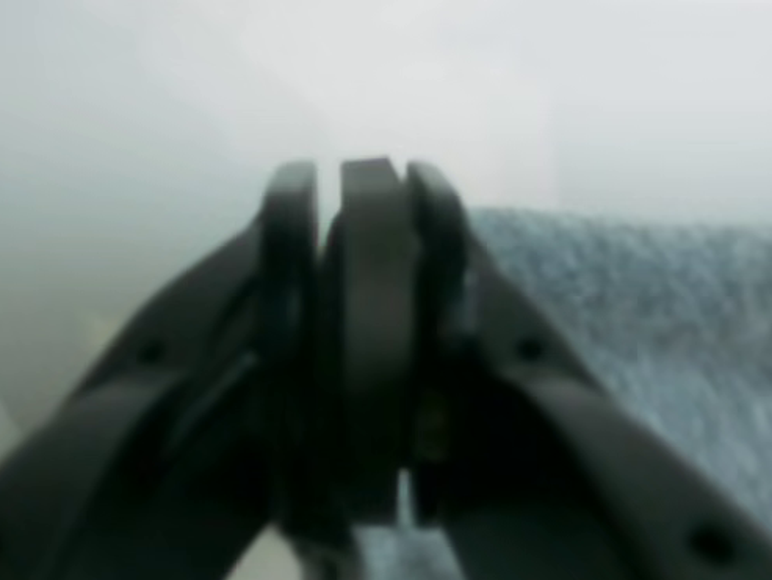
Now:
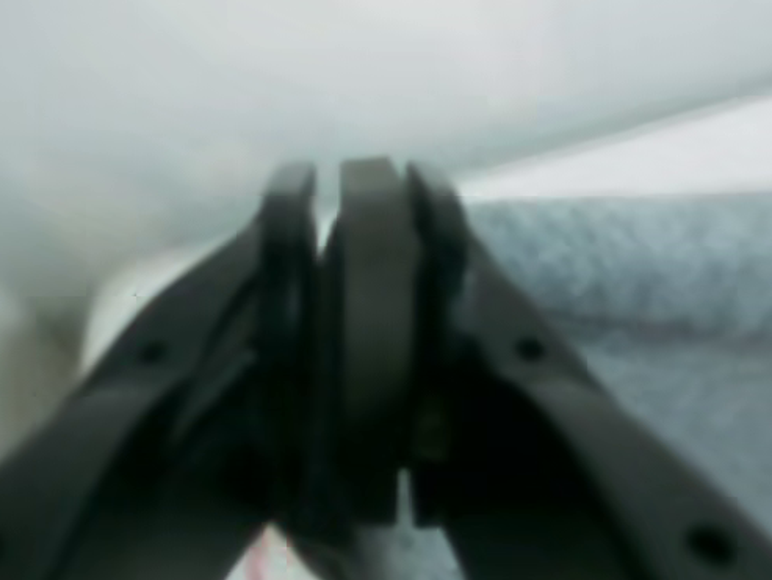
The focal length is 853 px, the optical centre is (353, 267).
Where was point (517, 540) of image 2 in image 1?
on the gripper
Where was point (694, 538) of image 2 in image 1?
on the gripper
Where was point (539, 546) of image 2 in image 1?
on the gripper
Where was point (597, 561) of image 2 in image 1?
on the gripper
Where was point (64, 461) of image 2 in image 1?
on the gripper
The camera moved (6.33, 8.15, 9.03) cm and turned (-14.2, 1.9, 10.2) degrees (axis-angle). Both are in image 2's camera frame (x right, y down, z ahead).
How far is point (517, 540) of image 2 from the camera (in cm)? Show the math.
Match in image 1: it moves with the camera, so can't triangulate
Depth by eye ≈ 8.2 cm
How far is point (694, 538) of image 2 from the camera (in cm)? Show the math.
Match in image 1: it moves with the camera, so can't triangulate
Depth by eye ≈ 6.5 cm
